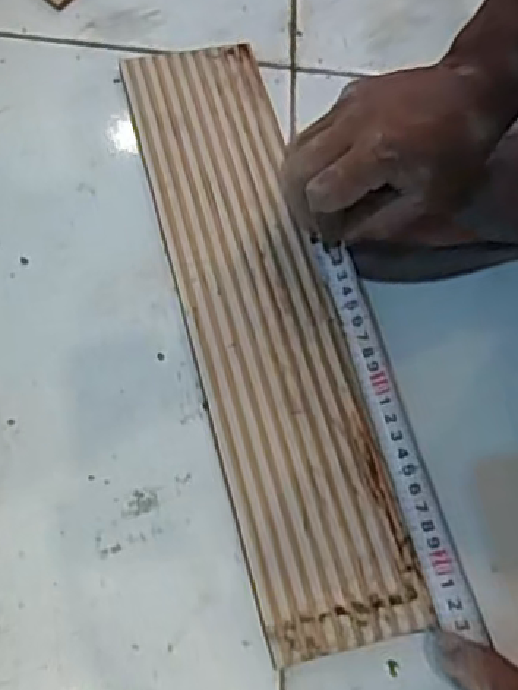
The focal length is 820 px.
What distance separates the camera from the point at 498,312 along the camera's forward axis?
0.561m

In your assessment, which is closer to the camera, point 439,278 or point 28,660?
point 28,660

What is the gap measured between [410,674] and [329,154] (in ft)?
0.926

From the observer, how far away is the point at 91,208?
1.750 ft

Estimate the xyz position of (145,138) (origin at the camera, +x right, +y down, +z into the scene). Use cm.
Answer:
(-7.8, -14.3, 55.1)

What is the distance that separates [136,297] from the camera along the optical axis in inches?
20.40

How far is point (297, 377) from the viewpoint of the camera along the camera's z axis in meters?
0.513

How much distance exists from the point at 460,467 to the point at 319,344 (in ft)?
0.360

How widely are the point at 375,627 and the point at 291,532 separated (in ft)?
0.205

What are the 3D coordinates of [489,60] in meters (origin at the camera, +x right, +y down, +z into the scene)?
(0.130, -0.161, 0.463)

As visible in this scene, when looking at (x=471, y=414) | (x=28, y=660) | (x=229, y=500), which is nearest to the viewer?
(x=28, y=660)

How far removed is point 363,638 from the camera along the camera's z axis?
1.560ft

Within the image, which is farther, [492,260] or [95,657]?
[492,260]

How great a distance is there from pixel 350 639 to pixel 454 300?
0.713 ft

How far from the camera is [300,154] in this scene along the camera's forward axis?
0.488 meters

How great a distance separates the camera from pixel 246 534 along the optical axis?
479mm

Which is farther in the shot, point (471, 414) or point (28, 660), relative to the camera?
point (471, 414)

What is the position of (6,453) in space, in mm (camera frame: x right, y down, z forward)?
(-145, 61, 474)

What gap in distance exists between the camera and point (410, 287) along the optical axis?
0.554 metres

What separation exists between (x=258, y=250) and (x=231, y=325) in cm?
5.6

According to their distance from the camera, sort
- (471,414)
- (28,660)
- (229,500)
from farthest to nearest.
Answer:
(471,414) > (229,500) > (28,660)

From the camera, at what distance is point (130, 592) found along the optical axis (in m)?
0.464

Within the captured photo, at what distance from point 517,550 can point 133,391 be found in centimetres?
23.9
